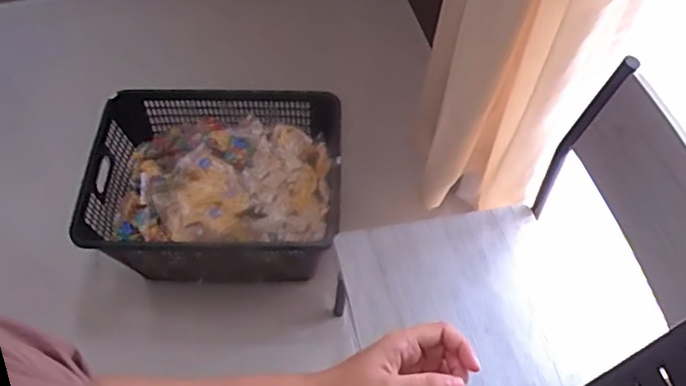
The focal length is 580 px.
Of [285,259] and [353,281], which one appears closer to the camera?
[353,281]

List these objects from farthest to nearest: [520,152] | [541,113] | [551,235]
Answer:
[551,235], [520,152], [541,113]

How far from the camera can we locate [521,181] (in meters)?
1.150

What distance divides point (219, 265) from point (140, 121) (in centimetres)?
44.0

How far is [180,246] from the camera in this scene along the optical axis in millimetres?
1240

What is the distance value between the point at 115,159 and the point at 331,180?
548 millimetres

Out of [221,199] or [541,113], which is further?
[221,199]

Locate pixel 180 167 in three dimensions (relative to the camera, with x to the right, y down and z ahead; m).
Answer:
(-0.397, -0.063, 1.404)

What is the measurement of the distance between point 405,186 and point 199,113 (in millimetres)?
584

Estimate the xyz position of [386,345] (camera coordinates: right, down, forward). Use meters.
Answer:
(0.031, 0.108, 0.407)

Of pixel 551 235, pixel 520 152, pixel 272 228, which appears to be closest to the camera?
pixel 520 152

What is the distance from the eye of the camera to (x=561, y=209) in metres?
1.414

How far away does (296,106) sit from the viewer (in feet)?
4.803

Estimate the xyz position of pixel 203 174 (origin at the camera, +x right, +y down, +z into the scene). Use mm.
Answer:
(-326, -43, 1351)

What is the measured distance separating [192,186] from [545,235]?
86.5cm

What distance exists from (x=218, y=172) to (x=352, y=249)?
453 millimetres

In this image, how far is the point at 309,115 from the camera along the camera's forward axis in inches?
58.16

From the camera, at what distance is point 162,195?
1.381m

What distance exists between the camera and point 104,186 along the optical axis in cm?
141.3

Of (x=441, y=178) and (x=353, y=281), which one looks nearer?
(x=353, y=281)

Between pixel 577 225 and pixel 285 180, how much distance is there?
718mm

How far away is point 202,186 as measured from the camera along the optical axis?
1324 millimetres

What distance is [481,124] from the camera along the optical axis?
1.241 m
